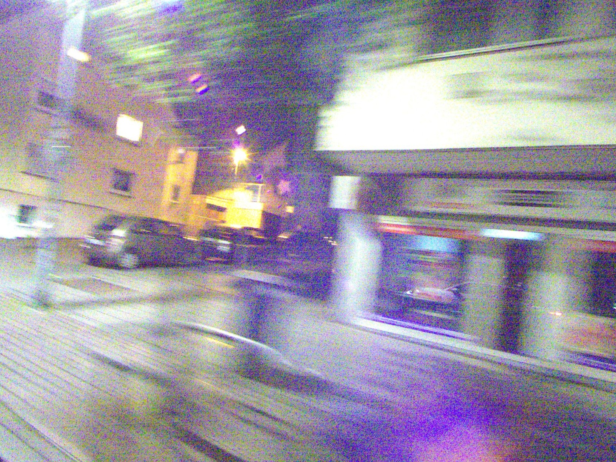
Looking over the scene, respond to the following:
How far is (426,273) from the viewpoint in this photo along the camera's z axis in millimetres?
6962

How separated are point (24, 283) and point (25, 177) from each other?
10.8m

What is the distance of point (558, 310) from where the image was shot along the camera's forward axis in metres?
5.96

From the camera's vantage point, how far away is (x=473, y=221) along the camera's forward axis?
22.0 ft

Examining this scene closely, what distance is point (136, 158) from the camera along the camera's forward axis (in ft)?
64.9

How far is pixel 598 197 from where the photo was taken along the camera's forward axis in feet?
19.2

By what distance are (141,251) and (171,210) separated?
39.5 feet

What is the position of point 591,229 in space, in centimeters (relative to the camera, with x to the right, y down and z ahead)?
(435, -2, 595)

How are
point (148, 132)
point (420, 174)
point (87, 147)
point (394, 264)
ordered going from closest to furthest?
point (420, 174)
point (394, 264)
point (87, 147)
point (148, 132)

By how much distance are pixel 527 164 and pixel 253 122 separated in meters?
4.69

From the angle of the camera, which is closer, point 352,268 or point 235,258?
point 352,268

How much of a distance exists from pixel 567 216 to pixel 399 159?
106 inches

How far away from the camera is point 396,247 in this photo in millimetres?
9791

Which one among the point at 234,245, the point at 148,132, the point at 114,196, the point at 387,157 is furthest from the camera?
the point at 148,132

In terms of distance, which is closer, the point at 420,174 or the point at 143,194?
the point at 420,174

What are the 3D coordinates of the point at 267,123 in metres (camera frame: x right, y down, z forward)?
(-0.32, -0.81, 2.97)

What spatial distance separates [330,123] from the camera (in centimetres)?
234

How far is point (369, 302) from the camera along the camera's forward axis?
293 inches

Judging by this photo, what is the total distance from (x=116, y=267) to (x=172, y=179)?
12.4 meters

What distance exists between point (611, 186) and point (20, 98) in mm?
19079

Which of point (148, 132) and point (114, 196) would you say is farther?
point (148, 132)

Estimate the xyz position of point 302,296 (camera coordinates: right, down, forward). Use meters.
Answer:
(-0.19, 1.93, 11.58)

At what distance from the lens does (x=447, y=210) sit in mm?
6833
